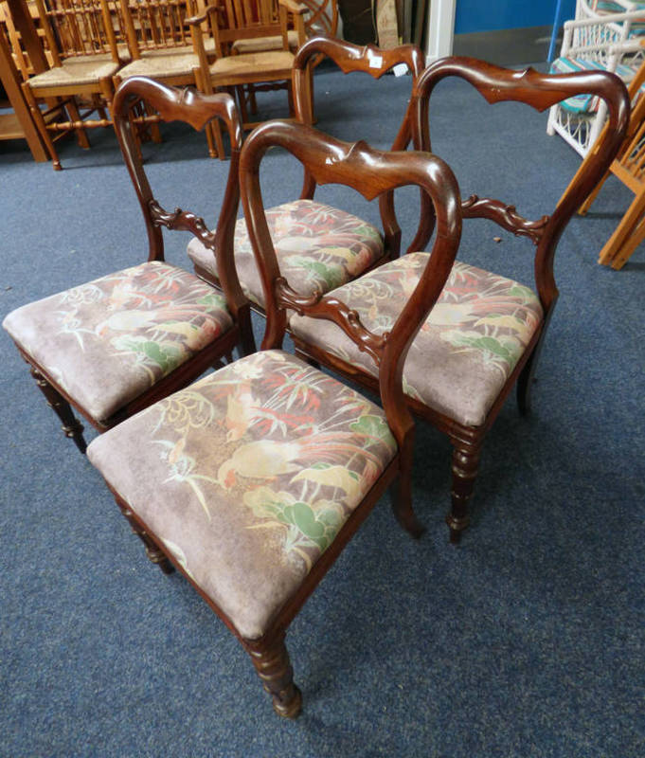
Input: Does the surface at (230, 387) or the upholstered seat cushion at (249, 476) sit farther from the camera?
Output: The surface at (230, 387)
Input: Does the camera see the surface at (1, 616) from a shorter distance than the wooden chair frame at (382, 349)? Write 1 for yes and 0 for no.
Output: 0
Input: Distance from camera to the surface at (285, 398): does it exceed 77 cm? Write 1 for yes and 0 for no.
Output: 1
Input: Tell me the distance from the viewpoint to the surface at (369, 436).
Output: 104 cm
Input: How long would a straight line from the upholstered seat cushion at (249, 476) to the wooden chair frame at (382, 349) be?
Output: 28 cm
